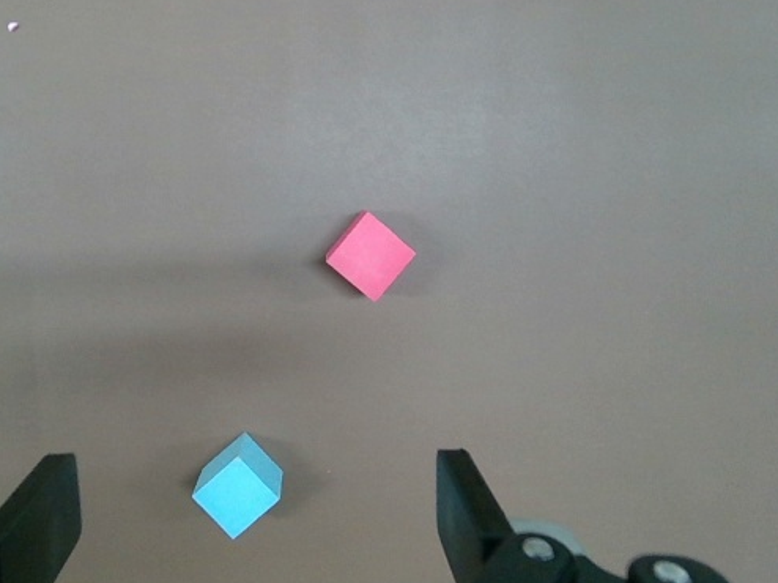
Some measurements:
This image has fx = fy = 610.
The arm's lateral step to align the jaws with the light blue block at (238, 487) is 4.3 cm left.
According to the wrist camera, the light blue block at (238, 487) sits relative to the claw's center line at 22.2 cm down.
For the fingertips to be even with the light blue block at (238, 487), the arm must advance 38.5 cm.
